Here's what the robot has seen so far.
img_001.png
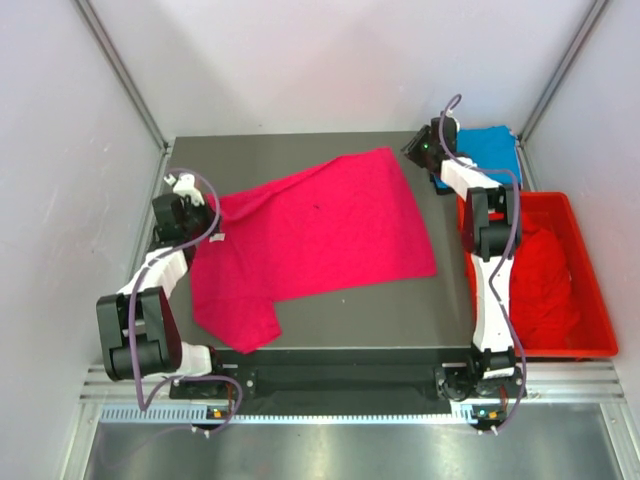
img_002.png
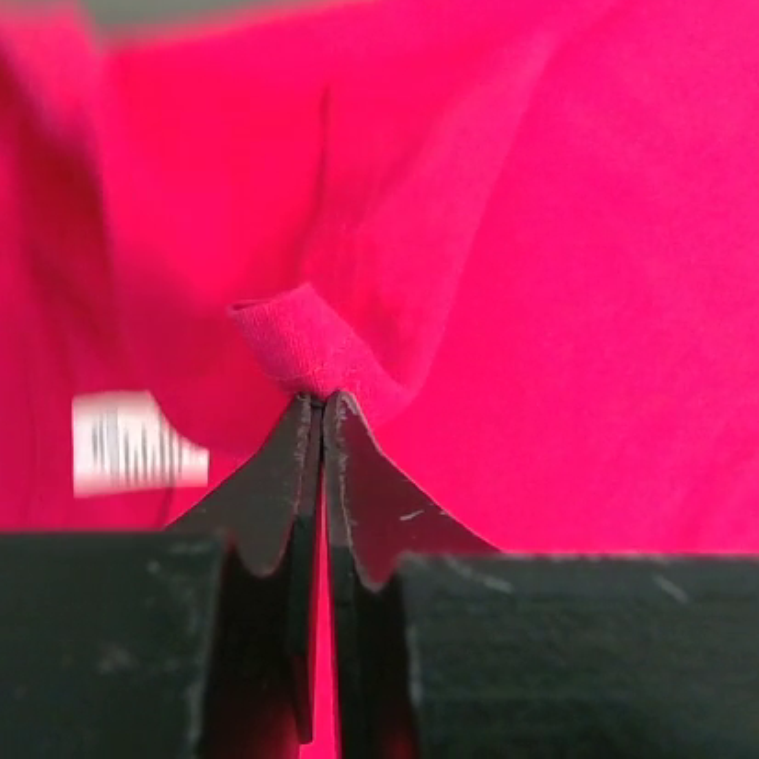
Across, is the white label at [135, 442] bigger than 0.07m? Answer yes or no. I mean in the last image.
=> No.
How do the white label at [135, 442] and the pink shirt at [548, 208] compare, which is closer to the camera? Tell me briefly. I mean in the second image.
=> I'd say the white label.
